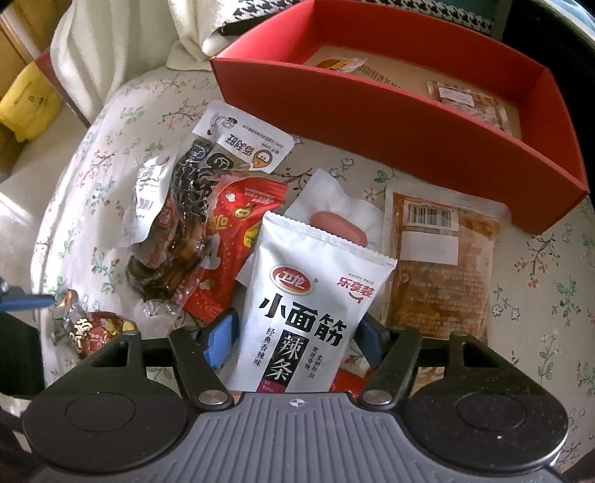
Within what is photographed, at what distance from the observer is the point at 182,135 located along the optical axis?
0.24 metres

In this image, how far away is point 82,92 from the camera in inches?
12.40

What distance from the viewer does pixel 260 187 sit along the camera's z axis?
17.3 cm

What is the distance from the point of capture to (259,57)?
21.0cm

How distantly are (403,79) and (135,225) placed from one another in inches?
11.03

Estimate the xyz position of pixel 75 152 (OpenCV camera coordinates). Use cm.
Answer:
(-29.0, -13.2, 26.7)

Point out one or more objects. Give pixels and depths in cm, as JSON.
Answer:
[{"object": "red box", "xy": [371, 111], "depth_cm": 15.5}, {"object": "silver snack pouch", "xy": [308, 308], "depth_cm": 12.3}]

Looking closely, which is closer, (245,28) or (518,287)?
(518,287)

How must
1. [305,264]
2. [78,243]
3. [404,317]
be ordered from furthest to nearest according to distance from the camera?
[78,243] > [404,317] > [305,264]

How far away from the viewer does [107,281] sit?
19.1 cm

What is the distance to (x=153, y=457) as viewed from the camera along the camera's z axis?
36 mm

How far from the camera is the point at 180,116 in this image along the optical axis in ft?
0.81

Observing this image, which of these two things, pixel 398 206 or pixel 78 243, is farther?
pixel 78 243

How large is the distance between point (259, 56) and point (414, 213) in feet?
0.64

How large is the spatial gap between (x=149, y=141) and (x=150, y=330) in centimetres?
18.6

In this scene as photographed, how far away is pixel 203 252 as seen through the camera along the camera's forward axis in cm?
16.5

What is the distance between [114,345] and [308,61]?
1.034ft

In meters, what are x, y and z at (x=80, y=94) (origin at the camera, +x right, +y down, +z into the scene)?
(-0.371, -0.272, 0.316)
